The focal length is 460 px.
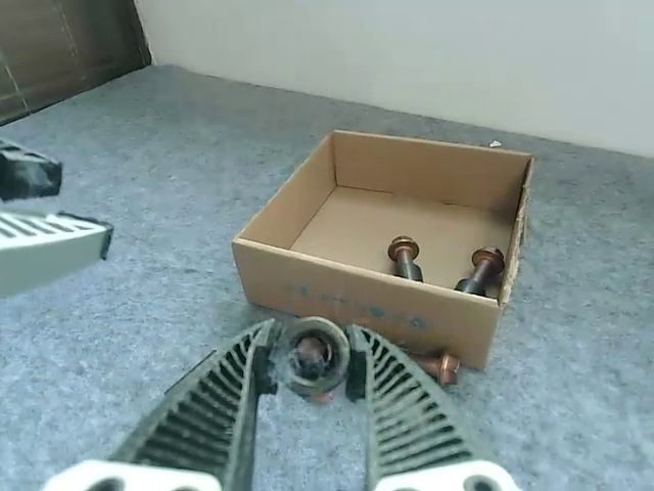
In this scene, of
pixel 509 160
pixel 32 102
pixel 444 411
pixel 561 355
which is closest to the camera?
pixel 444 411

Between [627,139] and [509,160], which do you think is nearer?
[509,160]

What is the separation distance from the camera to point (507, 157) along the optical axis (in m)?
0.319

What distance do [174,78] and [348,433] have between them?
599mm

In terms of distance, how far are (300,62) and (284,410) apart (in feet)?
1.409

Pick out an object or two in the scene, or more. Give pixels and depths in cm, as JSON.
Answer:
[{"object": "bolt", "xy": [313, 358], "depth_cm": 10.8}, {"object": "pale wall", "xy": [409, 51], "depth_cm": 46.0}]

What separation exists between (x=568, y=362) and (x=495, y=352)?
0.038 m

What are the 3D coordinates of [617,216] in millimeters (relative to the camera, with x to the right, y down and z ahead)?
(204, -22, 338)

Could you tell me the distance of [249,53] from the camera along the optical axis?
1.920 ft

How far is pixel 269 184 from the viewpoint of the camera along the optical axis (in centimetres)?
42.1

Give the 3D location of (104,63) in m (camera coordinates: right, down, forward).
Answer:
(-0.346, -0.269, 0.683)

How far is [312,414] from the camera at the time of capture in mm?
240

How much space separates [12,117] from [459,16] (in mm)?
573

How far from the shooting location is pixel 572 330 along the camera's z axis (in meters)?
0.265

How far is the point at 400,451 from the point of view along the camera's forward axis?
0.268 ft

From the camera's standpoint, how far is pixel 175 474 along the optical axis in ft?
0.231

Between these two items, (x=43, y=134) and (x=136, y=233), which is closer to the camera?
(x=136, y=233)

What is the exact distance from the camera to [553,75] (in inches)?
15.60
